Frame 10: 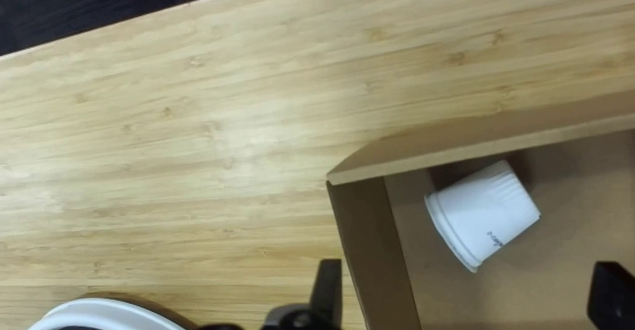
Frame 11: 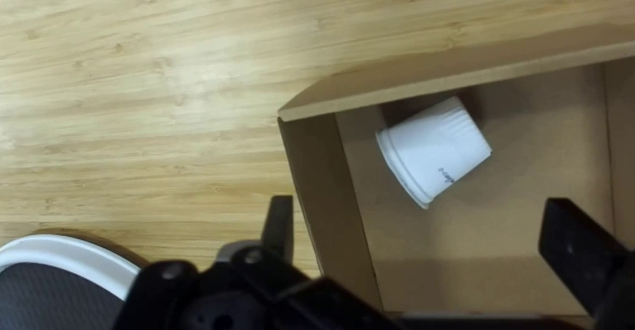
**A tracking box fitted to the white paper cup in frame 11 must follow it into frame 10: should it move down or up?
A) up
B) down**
B)

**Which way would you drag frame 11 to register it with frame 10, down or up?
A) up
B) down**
B)

